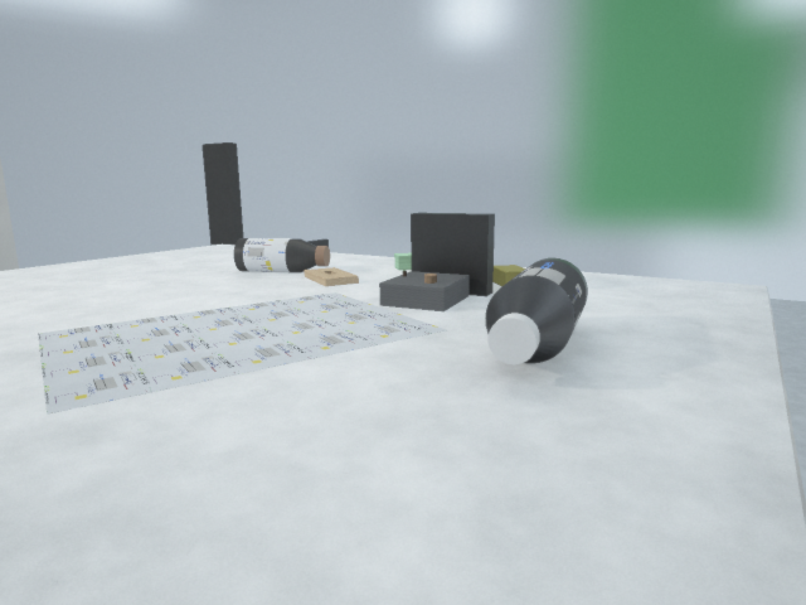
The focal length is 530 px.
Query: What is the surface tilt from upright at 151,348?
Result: about 90 degrees
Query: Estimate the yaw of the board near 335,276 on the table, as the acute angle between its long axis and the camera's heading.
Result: about 28 degrees
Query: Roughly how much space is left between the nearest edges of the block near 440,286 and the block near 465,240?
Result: about 7 mm
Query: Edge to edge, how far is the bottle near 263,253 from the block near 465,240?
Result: about 165 mm
